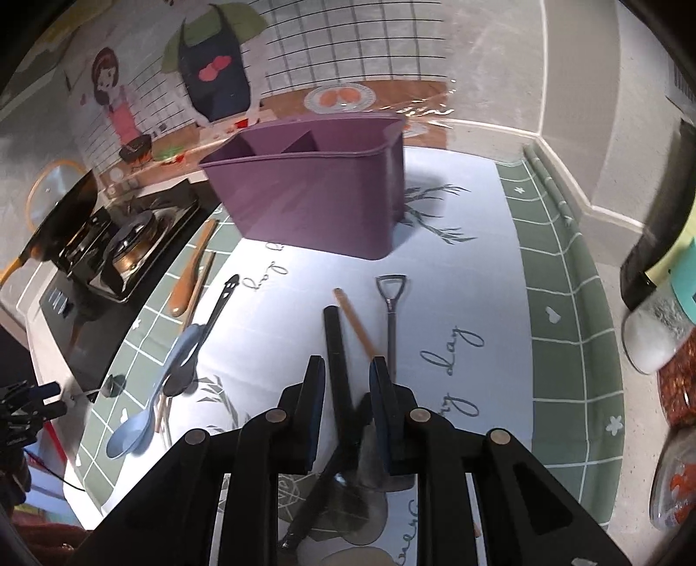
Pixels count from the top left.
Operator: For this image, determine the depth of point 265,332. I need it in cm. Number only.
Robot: 20.8
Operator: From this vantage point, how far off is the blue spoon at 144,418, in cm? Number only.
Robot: 16.7
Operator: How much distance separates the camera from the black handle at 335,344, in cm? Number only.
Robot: 19.1
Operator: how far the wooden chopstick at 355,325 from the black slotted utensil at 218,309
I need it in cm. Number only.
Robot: 13.2
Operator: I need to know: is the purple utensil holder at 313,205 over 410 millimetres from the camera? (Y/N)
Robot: N.
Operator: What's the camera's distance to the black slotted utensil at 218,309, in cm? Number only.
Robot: 23.2
